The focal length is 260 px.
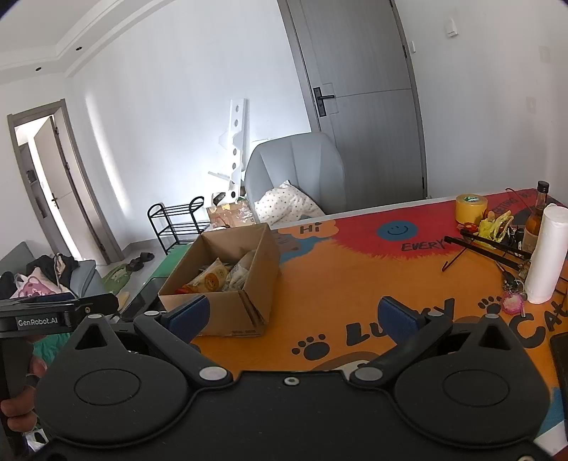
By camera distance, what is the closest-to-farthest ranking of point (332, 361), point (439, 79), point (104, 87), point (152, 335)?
point (152, 335)
point (332, 361)
point (439, 79)
point (104, 87)

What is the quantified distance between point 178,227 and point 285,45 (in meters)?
1.985

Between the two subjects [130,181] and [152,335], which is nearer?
[152,335]

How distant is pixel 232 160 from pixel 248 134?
24.8 cm

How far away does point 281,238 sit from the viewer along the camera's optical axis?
0.669m

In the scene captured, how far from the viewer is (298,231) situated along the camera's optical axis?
67.8 cm

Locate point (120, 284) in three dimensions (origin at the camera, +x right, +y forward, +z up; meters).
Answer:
(-1.661, 2.149, -0.491)

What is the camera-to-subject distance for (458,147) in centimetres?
122.0

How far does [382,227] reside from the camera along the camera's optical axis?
59.6 cm

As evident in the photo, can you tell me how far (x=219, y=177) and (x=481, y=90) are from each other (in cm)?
186.3

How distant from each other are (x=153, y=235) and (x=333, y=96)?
90.50 inches

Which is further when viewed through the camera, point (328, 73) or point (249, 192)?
point (328, 73)

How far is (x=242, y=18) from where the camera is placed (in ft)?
5.051

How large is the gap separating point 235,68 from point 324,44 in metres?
0.720

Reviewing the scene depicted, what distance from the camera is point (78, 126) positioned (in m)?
2.015

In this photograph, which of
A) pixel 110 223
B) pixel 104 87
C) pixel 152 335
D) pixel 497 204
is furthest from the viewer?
pixel 110 223

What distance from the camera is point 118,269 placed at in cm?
246.9

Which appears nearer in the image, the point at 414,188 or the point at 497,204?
the point at 497,204

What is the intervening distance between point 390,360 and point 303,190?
1215 millimetres

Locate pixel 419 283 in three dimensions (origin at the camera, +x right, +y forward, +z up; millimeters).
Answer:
(216, 404, -83)

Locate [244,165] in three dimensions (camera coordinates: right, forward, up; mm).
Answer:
(-381, 2087, 564)

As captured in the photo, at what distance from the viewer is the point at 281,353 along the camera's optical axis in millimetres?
355

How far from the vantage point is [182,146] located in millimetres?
2130
